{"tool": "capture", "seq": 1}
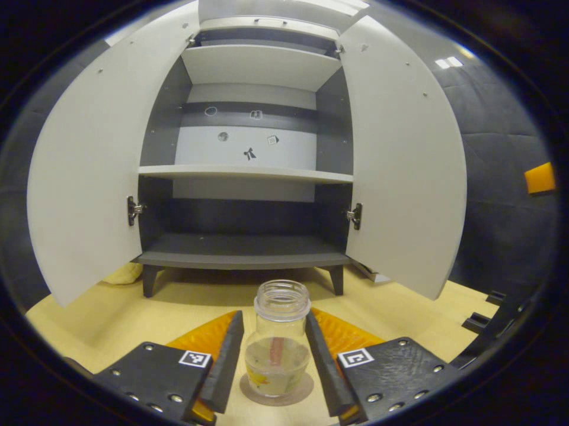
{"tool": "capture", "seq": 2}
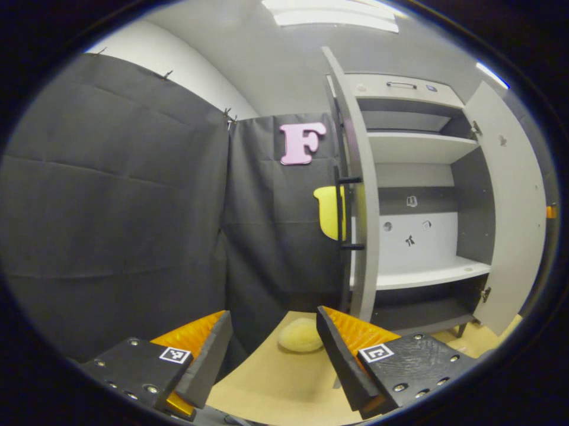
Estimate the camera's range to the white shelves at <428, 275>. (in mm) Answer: around 407 millimeters
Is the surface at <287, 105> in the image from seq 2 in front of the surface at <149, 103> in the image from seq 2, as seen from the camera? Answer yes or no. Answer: no
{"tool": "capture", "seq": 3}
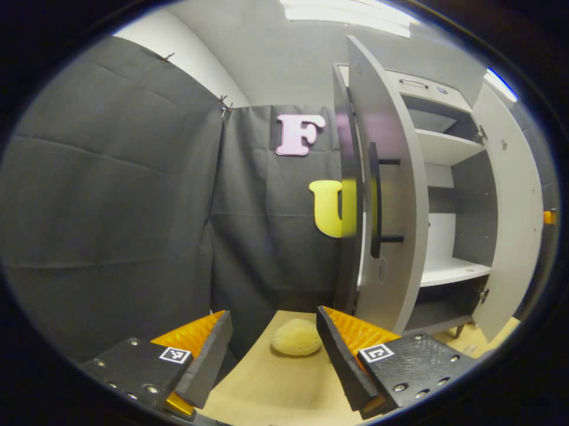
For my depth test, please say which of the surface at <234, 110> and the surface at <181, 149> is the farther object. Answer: the surface at <234, 110>
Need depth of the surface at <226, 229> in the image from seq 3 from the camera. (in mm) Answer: around 944 millimeters
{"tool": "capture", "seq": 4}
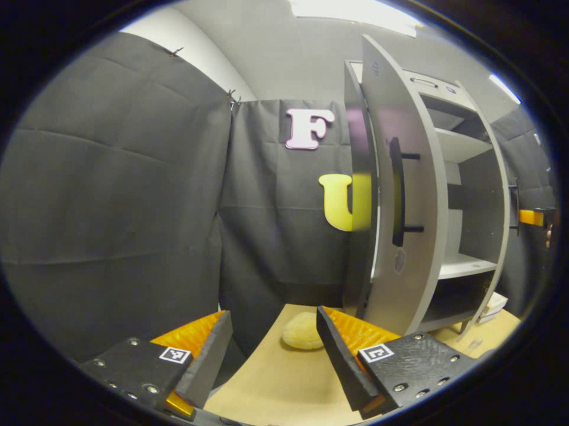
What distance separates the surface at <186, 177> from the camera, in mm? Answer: around 735 millimeters
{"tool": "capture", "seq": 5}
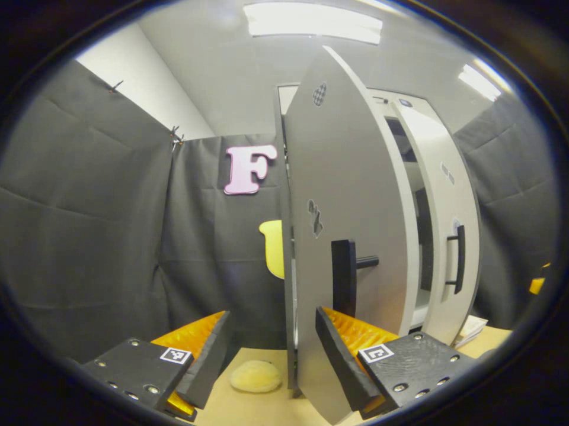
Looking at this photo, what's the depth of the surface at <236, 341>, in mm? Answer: around 738 millimeters
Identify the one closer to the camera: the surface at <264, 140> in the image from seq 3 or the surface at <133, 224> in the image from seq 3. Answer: the surface at <133, 224> in the image from seq 3
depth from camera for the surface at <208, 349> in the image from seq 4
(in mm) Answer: around 75 millimeters
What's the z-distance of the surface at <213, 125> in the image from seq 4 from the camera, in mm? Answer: around 904 millimeters
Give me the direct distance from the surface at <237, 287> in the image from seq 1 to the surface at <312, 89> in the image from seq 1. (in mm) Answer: around 852 millimeters
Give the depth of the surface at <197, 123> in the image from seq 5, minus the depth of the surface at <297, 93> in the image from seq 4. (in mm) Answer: -360 millimeters
